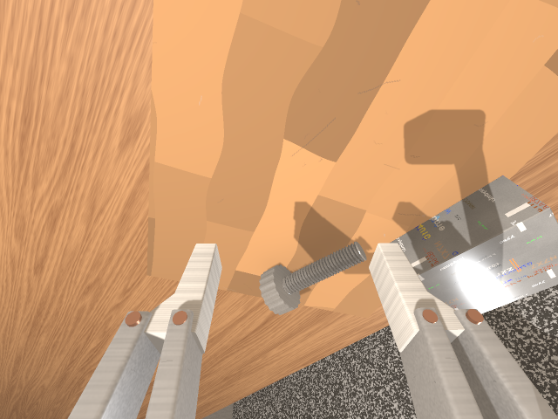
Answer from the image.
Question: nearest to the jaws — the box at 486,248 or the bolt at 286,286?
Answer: bolt

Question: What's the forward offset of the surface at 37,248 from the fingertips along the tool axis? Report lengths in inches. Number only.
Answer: 4.1

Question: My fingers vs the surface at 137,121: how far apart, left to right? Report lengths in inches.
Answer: left 4.4

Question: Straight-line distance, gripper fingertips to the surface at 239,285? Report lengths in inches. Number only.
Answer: 8.1

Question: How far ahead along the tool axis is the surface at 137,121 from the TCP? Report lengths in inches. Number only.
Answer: 4.3

